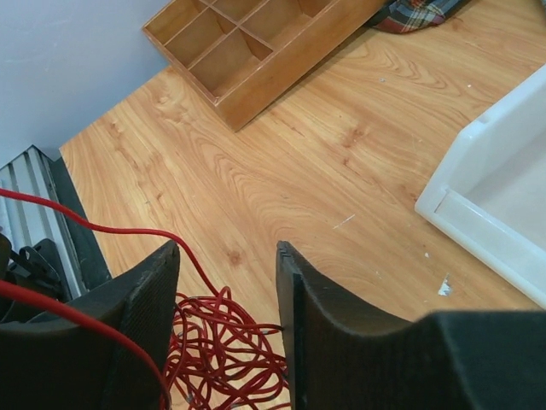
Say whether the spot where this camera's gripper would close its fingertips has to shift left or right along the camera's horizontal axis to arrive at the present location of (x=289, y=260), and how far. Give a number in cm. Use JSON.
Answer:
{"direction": "right", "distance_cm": 2.3}

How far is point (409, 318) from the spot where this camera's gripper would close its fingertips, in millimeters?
184

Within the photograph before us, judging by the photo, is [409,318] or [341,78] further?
[341,78]

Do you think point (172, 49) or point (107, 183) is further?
point (172, 49)

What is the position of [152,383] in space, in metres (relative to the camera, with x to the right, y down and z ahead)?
(-0.031, 0.046, 0.092)

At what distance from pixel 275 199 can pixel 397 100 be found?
16.3 cm

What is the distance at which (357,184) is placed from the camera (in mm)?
346

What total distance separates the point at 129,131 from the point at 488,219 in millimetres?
432

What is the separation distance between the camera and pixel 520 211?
0.292 m

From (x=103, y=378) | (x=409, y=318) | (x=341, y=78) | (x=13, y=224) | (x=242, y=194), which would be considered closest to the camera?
(x=103, y=378)

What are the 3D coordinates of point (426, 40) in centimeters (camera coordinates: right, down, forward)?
(16.9, -18.1, 41.6)

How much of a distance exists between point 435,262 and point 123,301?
10.36 inches

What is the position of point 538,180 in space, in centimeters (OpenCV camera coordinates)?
(20.6, -1.9, 30.0)

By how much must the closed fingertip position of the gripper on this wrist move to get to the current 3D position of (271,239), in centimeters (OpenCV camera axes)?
(1.6, 1.3, 19.4)

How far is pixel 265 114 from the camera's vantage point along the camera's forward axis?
42.9 cm

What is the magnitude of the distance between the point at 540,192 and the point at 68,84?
1.924 ft

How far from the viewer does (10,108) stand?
49.8 cm

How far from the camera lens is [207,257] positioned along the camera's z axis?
1.151 ft

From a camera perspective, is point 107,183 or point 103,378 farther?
point 107,183

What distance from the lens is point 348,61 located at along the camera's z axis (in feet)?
1.430

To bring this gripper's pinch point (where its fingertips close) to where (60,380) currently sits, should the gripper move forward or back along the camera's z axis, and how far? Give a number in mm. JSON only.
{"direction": "back", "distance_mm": 97}

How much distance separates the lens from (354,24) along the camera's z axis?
1.393 feet

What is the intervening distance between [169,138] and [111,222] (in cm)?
12.7

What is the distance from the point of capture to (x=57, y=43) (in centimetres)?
48.5

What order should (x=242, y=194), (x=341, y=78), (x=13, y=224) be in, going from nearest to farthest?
(x=242, y=194) < (x=341, y=78) < (x=13, y=224)

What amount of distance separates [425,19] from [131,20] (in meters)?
0.398

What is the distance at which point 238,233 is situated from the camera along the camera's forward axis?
355 millimetres
